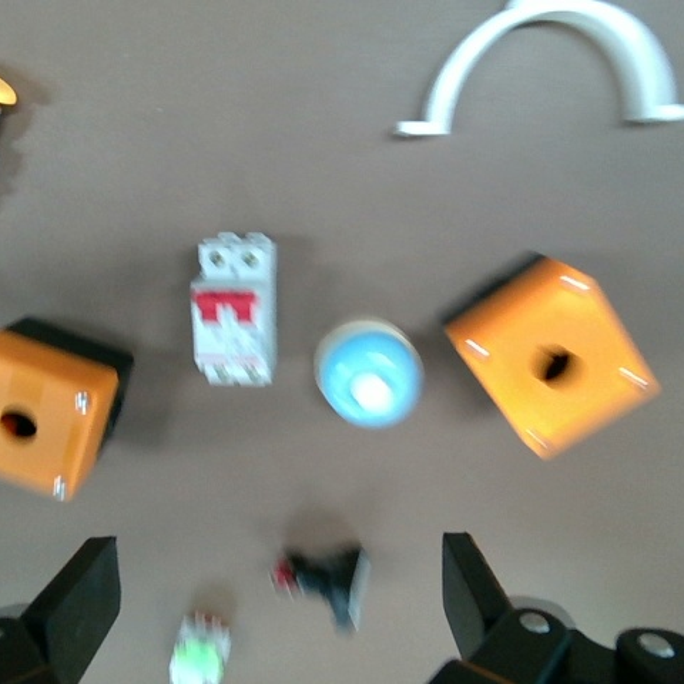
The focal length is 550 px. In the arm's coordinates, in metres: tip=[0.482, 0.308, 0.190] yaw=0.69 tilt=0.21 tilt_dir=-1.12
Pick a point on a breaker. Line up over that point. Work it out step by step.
Breaker: at (232, 292)
Spot straight below the gripper: (312, 340)
Error right in the image ≈ -0.036 m
Error up in the image ≈ 0.046 m
Image right, in the arm's axes = (cos(yaw), sin(yaw)) = (cos(0.69), sin(0.69)) = (0.771, 0.637)
Image up, in the arm's axes = (-sin(yaw), cos(yaw)) = (-0.637, 0.771)
Move = error right × image right + error up × image up = -0.036 × (0.771, 0.637) + 0.046 × (-0.637, 0.771) = (-0.057, 0.013) m
Goal = tip + move = (0.482, 0.308) + (-0.057, 0.013) = (0.425, 0.321) m
Length of the move = √((-0.057)² + 0.013²) = 0.058 m
Lined up to begin with (within 0.02 m)? 0.058 ≥ 0.02, so no
